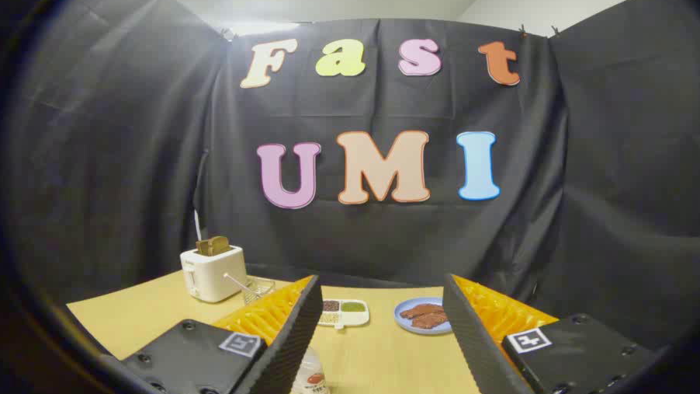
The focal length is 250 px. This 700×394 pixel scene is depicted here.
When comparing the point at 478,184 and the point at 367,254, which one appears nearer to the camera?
the point at 478,184

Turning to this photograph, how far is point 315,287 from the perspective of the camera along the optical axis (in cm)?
13.8

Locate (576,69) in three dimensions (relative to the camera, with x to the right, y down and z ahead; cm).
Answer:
(89.5, -58.1, 57.9)

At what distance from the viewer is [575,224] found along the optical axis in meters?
0.623

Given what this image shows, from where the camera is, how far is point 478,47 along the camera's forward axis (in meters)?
0.872

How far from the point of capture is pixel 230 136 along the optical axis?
3.836 feet

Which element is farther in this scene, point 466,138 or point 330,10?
point 330,10

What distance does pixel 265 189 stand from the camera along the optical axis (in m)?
1.115

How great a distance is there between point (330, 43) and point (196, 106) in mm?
810

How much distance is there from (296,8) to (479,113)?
1.214 m

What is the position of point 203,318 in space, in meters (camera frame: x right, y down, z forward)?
(-0.419, 0.387, 0.539)

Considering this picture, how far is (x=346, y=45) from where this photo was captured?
1040 millimetres

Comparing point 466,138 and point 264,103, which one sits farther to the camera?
point 264,103

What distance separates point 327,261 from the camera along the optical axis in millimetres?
1025

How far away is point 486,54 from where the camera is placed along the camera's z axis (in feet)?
2.828

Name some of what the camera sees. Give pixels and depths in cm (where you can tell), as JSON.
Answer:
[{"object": "white toaster", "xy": [213, 272], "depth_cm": 63.7}, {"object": "small clear bottle", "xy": [311, 378]}, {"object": "blue plate", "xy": [408, 326], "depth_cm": 52.1}, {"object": "small wire rack", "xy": [256, 288]}, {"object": "wooden table", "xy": [397, 379]}, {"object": "white divided dish", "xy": [344, 312], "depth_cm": 62.4}]

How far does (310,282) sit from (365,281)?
90.8 centimetres

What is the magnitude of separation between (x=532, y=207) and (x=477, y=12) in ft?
4.882
